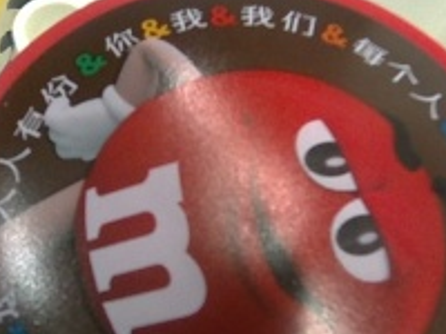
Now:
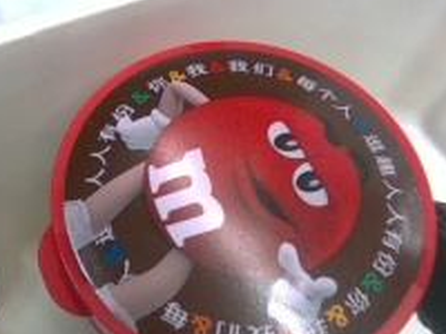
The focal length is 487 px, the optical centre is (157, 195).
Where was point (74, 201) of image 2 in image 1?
moved
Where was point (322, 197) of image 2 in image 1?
moved
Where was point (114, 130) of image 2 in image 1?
moved
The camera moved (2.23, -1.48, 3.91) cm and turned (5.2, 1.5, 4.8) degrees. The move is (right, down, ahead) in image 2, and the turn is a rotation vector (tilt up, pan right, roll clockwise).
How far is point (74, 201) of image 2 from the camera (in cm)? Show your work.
In image 1: it moved, so can't triangulate
Depth by eye ~ 7.8 cm
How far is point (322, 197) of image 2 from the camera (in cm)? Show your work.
In image 1: it moved, so can't triangulate
Depth by eye ~ 7.8 cm
